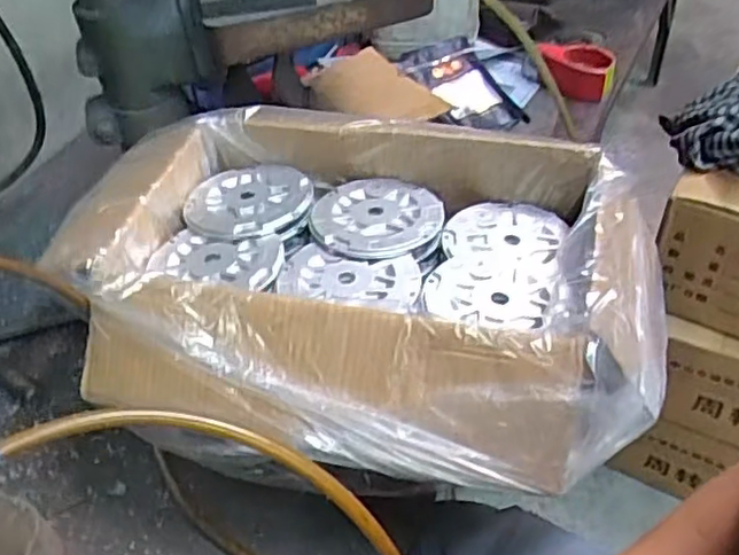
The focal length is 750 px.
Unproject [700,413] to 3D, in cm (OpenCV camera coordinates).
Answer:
(53.0, 21.8, 120.0)

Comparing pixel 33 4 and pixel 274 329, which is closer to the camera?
pixel 274 329

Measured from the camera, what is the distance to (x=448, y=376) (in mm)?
590

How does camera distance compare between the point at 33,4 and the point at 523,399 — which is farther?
the point at 33,4

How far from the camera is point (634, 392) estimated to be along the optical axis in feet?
1.923

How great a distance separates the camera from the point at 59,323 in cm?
93.6

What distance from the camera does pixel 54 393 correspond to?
2.909 ft

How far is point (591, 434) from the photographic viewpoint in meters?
0.576

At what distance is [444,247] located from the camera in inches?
29.48

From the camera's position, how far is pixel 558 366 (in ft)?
1.863

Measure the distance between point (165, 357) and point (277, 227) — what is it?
180mm

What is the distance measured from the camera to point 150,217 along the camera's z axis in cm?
75.7

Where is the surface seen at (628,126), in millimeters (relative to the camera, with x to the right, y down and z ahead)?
(737, -430, 2132)

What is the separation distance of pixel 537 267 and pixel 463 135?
16.7cm

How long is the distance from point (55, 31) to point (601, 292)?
4.247 ft

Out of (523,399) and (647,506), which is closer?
(523,399)

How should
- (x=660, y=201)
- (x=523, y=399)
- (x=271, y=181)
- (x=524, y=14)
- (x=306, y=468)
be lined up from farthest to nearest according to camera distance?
(x=660, y=201) → (x=524, y=14) → (x=271, y=181) → (x=523, y=399) → (x=306, y=468)

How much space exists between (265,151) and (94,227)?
0.208 m

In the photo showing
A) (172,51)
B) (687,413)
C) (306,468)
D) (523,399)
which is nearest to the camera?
(306,468)

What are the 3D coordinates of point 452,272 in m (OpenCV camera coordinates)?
(0.077, -0.005, 0.697)

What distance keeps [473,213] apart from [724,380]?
0.604 metres

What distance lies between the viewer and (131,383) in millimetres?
673

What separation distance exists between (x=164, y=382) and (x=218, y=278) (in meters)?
0.112
